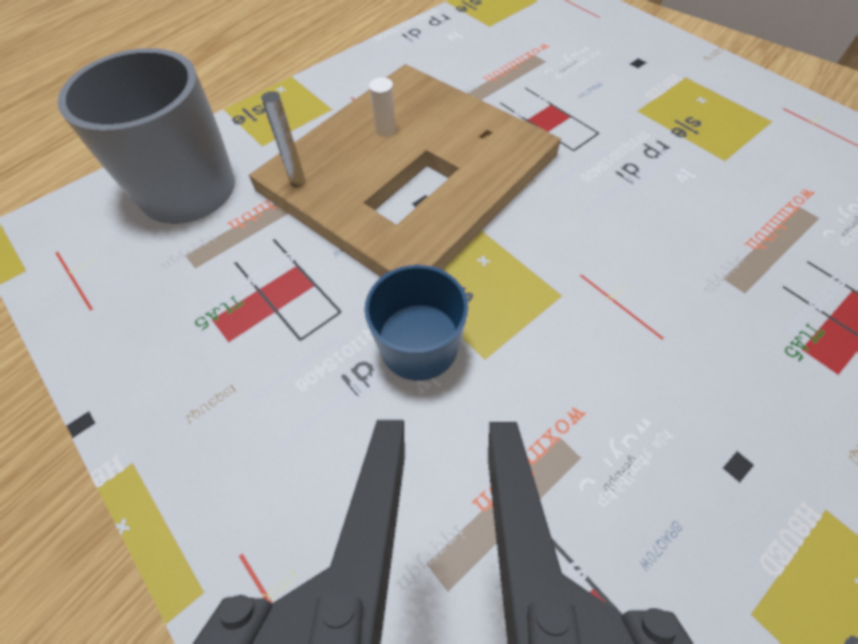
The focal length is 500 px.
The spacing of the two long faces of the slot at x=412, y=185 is 2.5 centimetres.
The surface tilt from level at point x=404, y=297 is 84 deg.
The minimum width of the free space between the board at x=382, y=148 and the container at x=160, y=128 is 1.1 centimetres.
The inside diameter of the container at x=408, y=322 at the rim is 4.0 centimetres.
